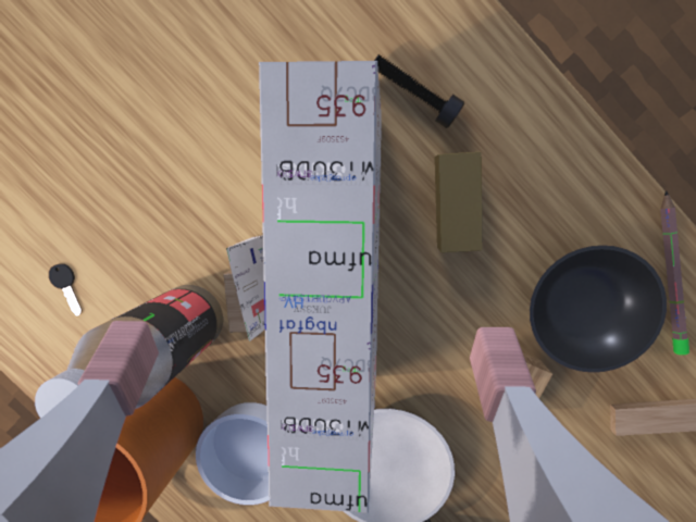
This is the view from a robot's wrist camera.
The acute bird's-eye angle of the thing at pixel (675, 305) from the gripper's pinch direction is 78 deg.
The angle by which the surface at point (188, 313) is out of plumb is 0 deg.
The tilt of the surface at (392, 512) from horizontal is 49 deg.
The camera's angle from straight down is 11 deg.
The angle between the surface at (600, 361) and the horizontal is 62 deg.
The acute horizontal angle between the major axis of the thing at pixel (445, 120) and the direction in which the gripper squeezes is 32 deg.
